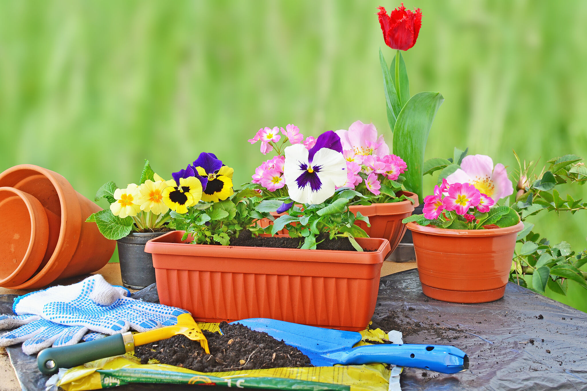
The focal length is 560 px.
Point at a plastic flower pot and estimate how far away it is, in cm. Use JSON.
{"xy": [270, 282], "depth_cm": 69.0}
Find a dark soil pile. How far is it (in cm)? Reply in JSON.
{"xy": [224, 351], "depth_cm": 60.9}
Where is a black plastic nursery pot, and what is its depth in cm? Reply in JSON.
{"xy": [136, 260], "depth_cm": 86.9}
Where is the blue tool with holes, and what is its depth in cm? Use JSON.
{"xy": [362, 355], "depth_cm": 59.0}
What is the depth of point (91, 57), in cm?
120.4
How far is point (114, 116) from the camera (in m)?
1.21
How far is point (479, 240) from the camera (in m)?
0.76
